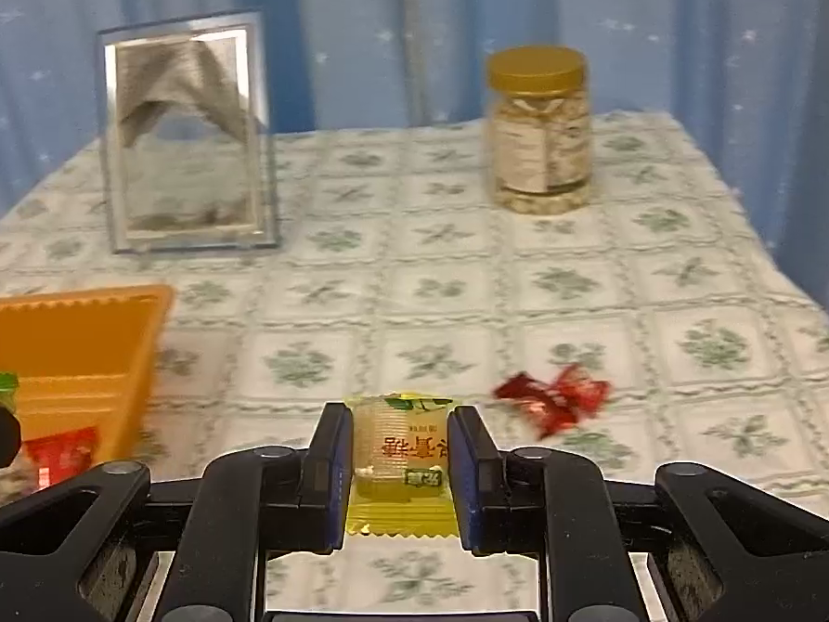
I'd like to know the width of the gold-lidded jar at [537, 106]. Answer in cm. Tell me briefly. Somewhere near 9.5 cm.
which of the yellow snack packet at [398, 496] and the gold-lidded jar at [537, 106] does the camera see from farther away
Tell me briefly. The gold-lidded jar is further.
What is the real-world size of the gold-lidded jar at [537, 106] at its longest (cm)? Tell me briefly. Roughly 16.0 cm at its longest.
